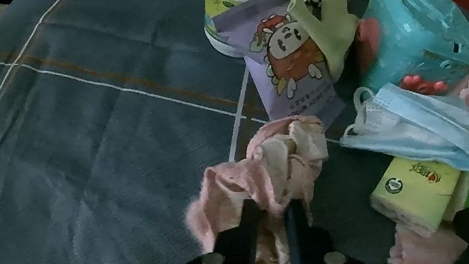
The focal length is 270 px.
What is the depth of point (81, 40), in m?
0.175
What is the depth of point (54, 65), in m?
0.160
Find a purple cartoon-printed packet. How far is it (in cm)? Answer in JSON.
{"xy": [285, 64], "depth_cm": 15.1}
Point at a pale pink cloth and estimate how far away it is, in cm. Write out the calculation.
Position in the image: (285, 154)
Opposite edges: (213, 166), (308, 202)
Apparent span = √((308 - 213)² + (202 - 166)²) = 102 px
Real span ≈ 5.0 cm
Depth = focal length × real span / apparent span = 270 × 5.0 / 102 = 13.2 cm
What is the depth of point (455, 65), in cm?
14.6
